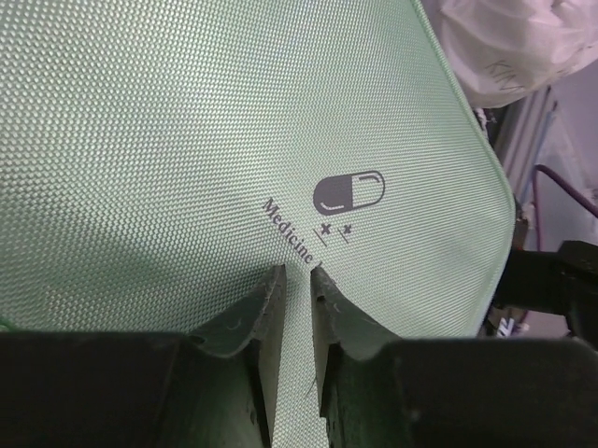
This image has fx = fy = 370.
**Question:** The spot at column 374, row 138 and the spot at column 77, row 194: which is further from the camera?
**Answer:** The spot at column 374, row 138.

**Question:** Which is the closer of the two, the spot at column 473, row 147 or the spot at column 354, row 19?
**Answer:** The spot at column 354, row 19.

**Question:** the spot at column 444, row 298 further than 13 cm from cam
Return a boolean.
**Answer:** True

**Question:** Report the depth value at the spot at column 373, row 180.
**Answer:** 18.4 cm.

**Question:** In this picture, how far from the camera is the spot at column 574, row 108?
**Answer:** 52.6 cm.

